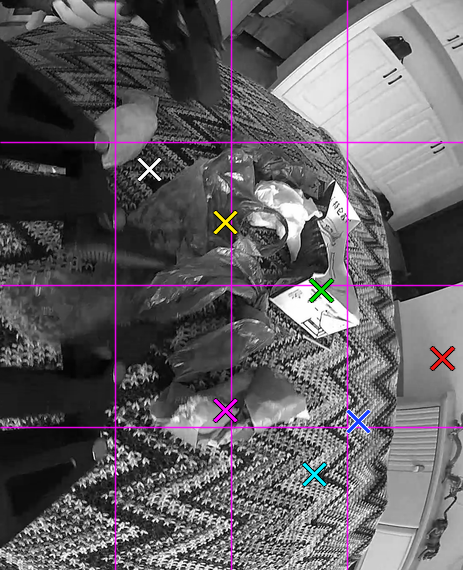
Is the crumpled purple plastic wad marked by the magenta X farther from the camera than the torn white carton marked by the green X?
No
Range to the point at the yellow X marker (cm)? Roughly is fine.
15 centimetres
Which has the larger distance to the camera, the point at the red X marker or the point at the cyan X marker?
The point at the red X marker
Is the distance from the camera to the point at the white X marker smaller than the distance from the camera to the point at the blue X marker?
Yes
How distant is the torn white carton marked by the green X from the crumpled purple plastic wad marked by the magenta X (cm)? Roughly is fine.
9 centimetres
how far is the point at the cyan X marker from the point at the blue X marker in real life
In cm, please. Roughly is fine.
7 centimetres
